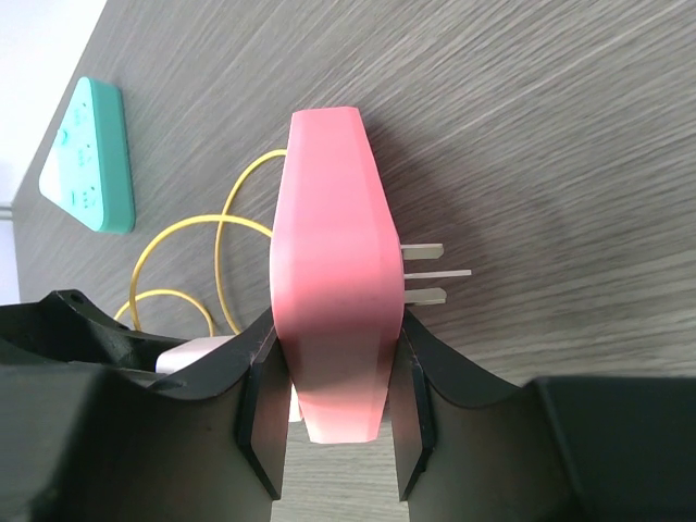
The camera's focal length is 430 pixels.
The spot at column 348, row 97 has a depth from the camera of 217 mm.
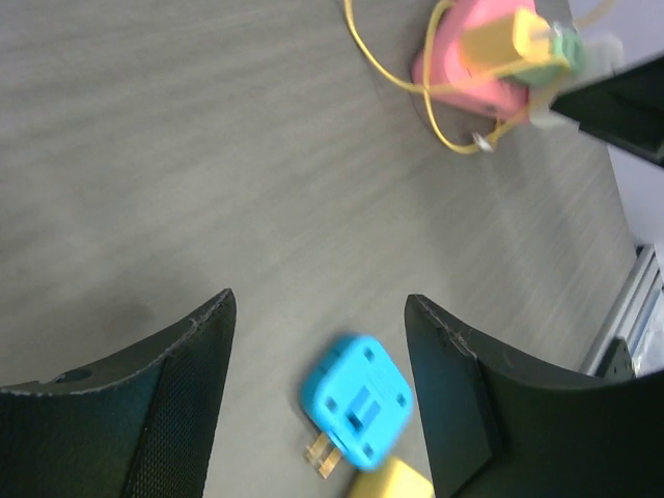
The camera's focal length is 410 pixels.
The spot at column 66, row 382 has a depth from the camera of 71 mm.
